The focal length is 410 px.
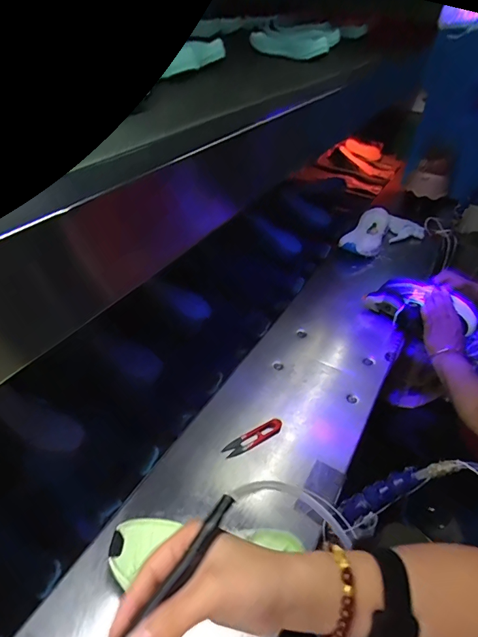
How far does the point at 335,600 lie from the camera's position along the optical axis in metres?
0.266

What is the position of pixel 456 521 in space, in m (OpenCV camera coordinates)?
(0.538, 0.502, 1.008)

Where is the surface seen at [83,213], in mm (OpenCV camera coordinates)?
(-383, -259, 1009)

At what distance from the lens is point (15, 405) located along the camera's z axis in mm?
638

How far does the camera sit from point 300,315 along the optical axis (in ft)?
3.033

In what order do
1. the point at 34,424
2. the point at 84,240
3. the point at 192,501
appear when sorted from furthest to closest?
the point at 84,240 > the point at 34,424 > the point at 192,501

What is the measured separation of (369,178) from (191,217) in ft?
3.308

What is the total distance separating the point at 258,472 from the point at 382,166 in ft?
5.495

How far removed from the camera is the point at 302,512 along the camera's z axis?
53.9 cm

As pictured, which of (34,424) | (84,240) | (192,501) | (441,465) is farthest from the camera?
(84,240)

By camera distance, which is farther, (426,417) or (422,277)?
(422,277)

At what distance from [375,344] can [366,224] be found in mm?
486

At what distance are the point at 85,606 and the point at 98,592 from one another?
0.018 m

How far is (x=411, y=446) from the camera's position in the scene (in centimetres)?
83.4

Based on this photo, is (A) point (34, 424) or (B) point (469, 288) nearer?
(A) point (34, 424)

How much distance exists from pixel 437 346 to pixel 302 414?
0.343m

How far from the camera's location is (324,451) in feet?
2.043

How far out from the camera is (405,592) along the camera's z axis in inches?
11.37

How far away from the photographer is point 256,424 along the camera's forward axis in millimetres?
650

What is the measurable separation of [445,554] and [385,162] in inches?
72.00

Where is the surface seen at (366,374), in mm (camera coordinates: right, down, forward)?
(238, 105, 766)

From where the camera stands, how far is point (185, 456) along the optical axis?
610 mm

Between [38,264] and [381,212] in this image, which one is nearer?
[38,264]
